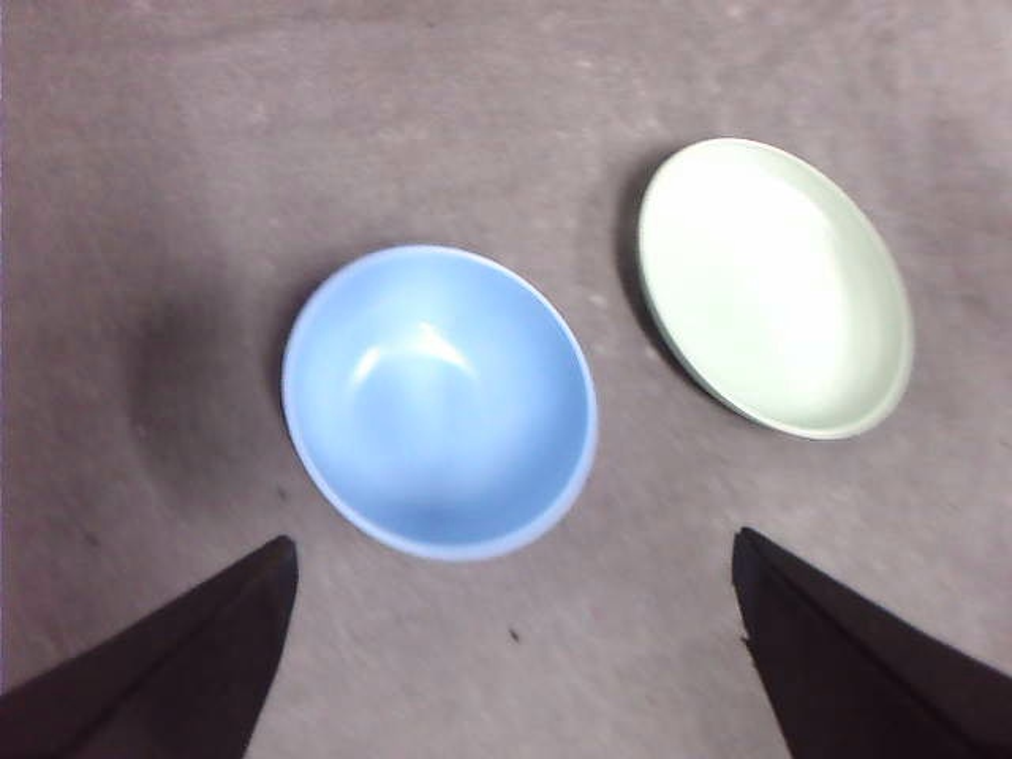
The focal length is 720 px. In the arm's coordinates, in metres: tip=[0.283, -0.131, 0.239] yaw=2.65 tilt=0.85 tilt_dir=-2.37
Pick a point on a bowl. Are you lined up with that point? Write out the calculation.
Bowl: at (440, 400)
Going straight down, the gripper lands at: (356, 654)
Offset right in the image ≈ 0.027 m
Offset up in the image ≈ 0.115 m
Image right, in the arm's axes = (cos(yaw), sin(yaw)) = (cos(2.65), sin(2.65)) = (-0.882, 0.472)
Image up, in the arm's axes = (-sin(yaw), cos(yaw)) = (-0.472, -0.882)
Move = offset right * image right + offset up * image up = 0.027 * (-0.882, 0.472) + 0.115 * (-0.472, -0.882) = (-0.078, -0.089) m
Target = tip + move = (0.283, -0.131) + (-0.078, -0.089) = (0.205, -0.220) m
Length of the move = sqrt((-0.078)^2 + (-0.089)^2) = 0.118 m
Lined up (within 0.02 m)? 0.118 >= 0.02, so no
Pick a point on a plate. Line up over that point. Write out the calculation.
Plate: at (775, 285)
Going straight down, the gripper lands at: (356, 654)
Offset right in the image ≈ 0.247 m
Offset up in the image ≈ 0.231 m
Image right, in the arm's axes = (cos(yaw), sin(yaw)) = (cos(2.65), sin(2.65)) = (-0.882, 0.472)
Image up, in the arm's axes = (-sin(yaw), cos(yaw)) = (-0.472, -0.882)
Move = offset right * image right + offset up * image up = 0.247 * (-0.882, 0.472) + 0.231 * (-0.472, -0.882) = (-0.327, -0.087) m
Target = tip + move = (0.283, -0.131) + (-0.327, -0.087) = (-0.044, -0.218) m
Length of the move = sqrt((-0.327)^2 + (-0.087)^2) = 0.338 m
Lined up already (within 0.02 m)? 0.338 >= 0.02, so no
